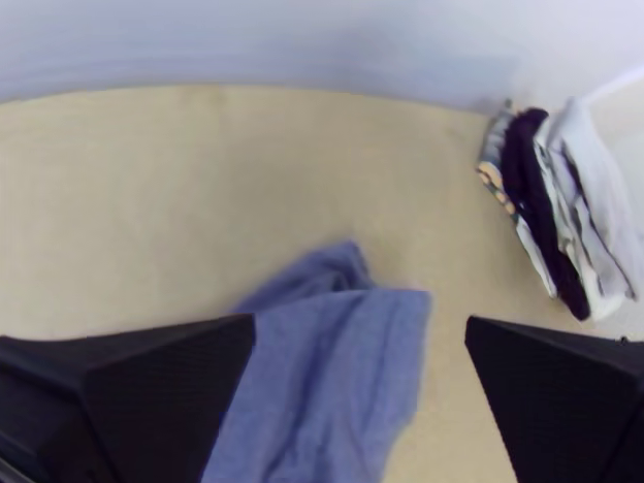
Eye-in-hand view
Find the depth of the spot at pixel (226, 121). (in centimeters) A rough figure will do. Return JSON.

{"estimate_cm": 28}

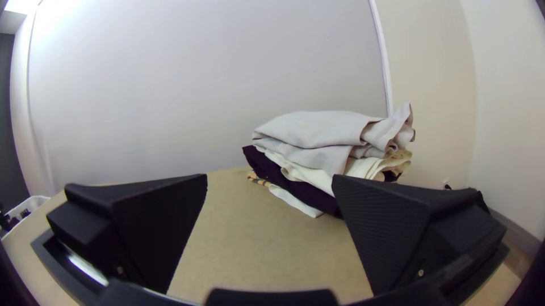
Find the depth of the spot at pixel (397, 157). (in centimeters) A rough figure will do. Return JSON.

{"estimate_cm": 24}

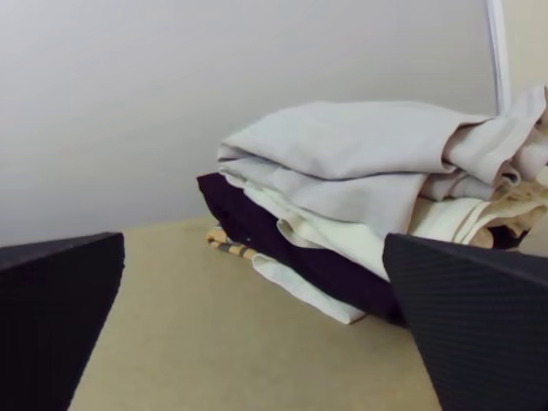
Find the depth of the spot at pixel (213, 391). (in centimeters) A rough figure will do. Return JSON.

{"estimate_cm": 26}

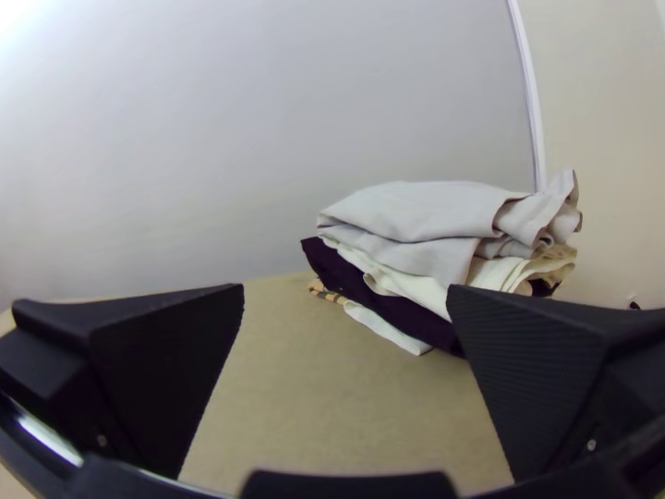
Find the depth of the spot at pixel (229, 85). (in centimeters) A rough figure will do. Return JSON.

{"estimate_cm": 55}

